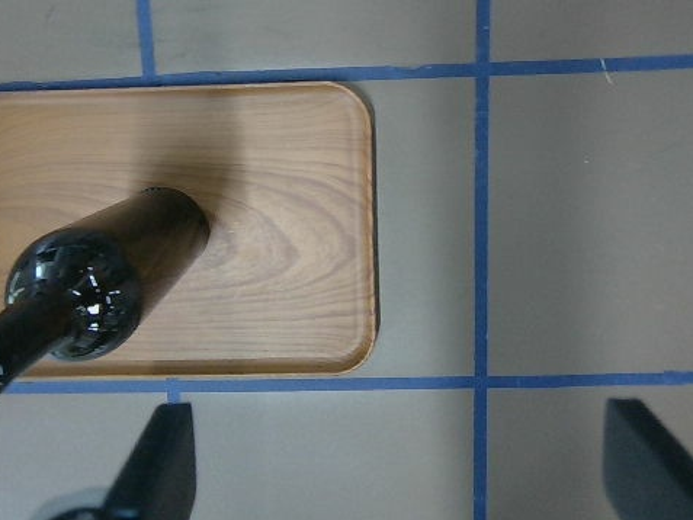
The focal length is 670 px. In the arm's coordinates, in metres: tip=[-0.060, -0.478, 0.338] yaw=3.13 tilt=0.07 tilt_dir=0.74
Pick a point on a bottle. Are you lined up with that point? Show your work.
Bottle: at (82, 286)
Spot straight below the gripper: (384, 182)
Error right in the image ≈ -0.153 m
Error up in the image ≈ -0.024 m
Image right, in the arm's axes = (cos(yaw), sin(yaw)) = (cos(3.13), sin(3.13)) = (-1.000, 0.012)
Image up, in the arm's axes = (-sin(yaw), cos(yaw)) = (-0.012, -1.000)
Move = error right · image right + error up · image up = -0.153 · (-1.000, 0.012) + (-0.024) · (-0.012, -1.000) = (0.153, 0.022) m
Goal = tip + move = (-0.060, -0.478) + (0.153, 0.022) = (0.093, -0.456) m
Distance to move = √(0.153² + 0.022²) = 0.155 m
Lined up (within 0.02 m)? 0.155 ≥ 0.02, so no
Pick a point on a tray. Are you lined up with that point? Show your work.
Tray: at (272, 159)
Spot straight below the gripper: (384, 182)
Error right in the image ≈ -0.082 m
Error up in the image ≈ 0.018 m
Image right, in the arm's axes = (cos(yaw), sin(yaw)) = (cos(3.13), sin(3.13)) = (-1.000, 0.012)
Image up, in the arm's axes = (-sin(yaw), cos(yaw)) = (-0.012, -1.000)
Move = error right · image right + error up · image up = -0.082 · (-1.000, 0.012) + 0.018 · (-0.012, -1.000) = (0.082, -0.019) m
Goal = tip + move = (-0.060, -0.478) + (0.082, -0.019) = (0.022, -0.497) m
Distance to move = √(0.082² + (-0.019)²) = 0.084 m
Lined up (within 0.02 m)? 0.084 ≥ 0.02, so no
